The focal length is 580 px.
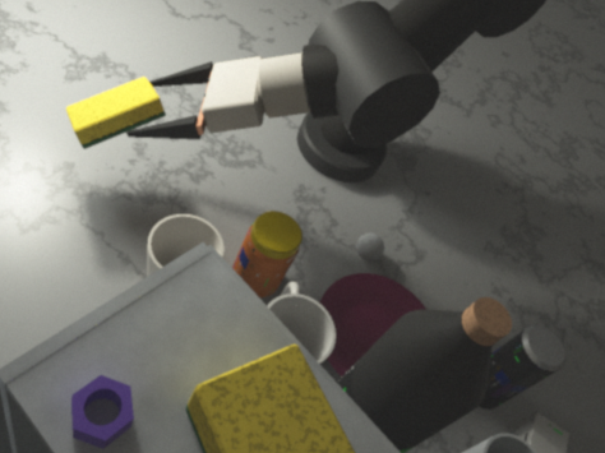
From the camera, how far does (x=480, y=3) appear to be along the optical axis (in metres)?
0.657

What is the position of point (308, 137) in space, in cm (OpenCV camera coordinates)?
(0.8, -13.5, 86.6)

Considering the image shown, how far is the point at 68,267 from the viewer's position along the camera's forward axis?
66.9 centimetres

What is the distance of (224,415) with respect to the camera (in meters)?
0.335

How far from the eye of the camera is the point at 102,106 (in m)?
0.664

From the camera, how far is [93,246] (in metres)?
0.693

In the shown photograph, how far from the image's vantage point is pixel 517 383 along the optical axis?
2.206 feet

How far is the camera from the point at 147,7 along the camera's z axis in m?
0.975

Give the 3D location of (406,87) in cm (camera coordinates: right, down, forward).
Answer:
(10.5, -14.2, 58.4)

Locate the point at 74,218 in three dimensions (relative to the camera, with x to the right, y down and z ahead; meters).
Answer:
(-0.277, -0.010, 0.706)

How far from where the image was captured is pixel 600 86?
1315 mm

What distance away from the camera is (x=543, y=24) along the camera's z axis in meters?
1.406
